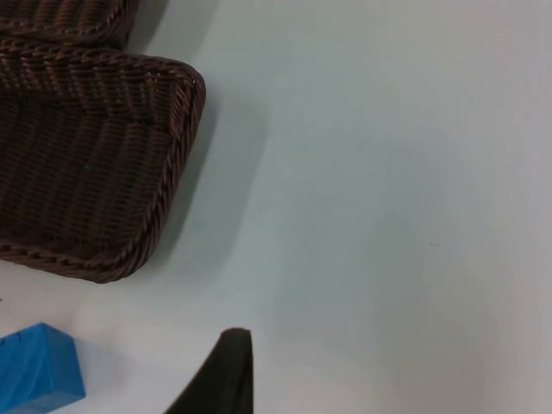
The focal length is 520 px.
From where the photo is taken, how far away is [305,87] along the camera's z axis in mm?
490

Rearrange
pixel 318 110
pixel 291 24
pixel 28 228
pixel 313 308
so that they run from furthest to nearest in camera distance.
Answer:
pixel 291 24, pixel 318 110, pixel 28 228, pixel 313 308

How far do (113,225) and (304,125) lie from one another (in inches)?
7.34

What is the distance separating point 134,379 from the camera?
1.284 feet

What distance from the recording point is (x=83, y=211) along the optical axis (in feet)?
1.436

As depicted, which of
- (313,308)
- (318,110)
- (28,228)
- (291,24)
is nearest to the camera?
(313,308)

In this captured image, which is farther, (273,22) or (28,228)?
(273,22)

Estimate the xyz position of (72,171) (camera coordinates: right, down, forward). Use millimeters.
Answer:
(-174, -44, 456)

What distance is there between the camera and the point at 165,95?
447 millimetres

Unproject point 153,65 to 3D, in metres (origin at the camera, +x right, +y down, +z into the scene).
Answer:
(-0.099, -0.128, 0.433)

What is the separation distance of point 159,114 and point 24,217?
142 millimetres

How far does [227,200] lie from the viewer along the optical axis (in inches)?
17.60

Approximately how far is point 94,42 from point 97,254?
184mm

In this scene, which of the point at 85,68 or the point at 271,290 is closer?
the point at 271,290

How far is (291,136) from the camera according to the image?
469mm

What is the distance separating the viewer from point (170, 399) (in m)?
0.383

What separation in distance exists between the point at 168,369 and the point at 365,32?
1.172ft

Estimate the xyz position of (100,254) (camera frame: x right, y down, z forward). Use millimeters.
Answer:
(-132, 25, 402)

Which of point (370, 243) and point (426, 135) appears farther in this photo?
point (426, 135)

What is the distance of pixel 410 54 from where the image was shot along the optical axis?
496mm

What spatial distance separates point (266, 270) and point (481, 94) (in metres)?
0.250

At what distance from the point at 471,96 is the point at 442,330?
0.707 feet

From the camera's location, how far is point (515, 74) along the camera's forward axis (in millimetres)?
478
